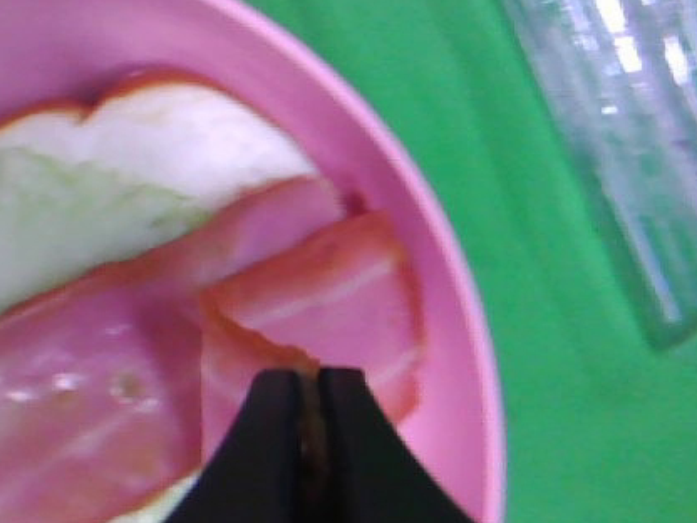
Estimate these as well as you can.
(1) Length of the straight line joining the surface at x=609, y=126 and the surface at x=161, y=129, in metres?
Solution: 0.14 metres
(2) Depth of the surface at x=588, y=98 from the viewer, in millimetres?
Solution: 242 millimetres
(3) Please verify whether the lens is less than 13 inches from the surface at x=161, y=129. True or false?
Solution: true
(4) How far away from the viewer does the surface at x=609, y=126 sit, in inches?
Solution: 9 inches
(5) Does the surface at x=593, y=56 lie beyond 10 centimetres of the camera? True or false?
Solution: true
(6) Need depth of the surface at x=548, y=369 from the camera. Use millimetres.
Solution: 247 millimetres
